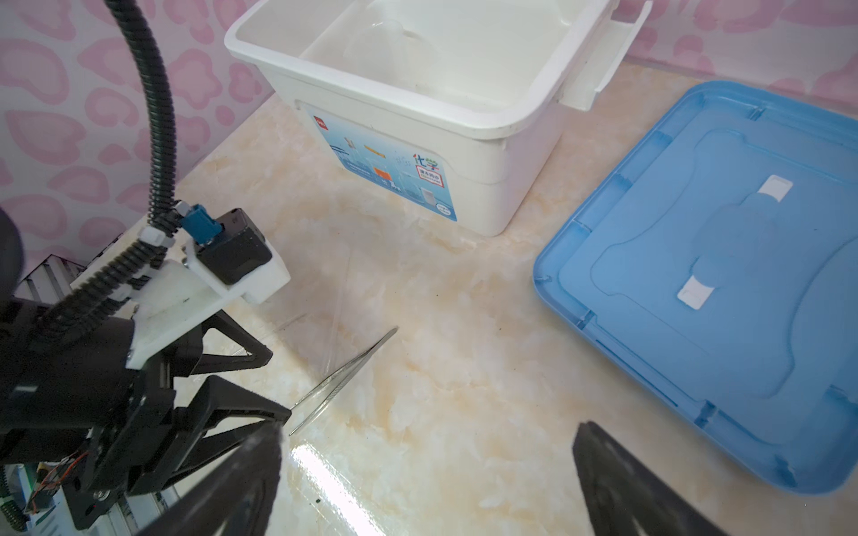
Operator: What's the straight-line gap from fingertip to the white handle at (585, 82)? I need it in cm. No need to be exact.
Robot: 23 centimetres
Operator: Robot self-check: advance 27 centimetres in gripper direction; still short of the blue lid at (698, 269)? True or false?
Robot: false
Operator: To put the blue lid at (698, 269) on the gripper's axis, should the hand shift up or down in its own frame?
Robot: down
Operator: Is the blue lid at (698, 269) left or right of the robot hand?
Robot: right
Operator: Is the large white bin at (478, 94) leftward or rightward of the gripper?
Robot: right
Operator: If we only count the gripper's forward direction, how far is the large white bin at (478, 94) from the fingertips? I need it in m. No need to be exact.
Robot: 0.42 metres
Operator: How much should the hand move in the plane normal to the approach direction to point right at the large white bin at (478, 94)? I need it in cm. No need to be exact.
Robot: right by 8 centimetres, up by 10 centimetres
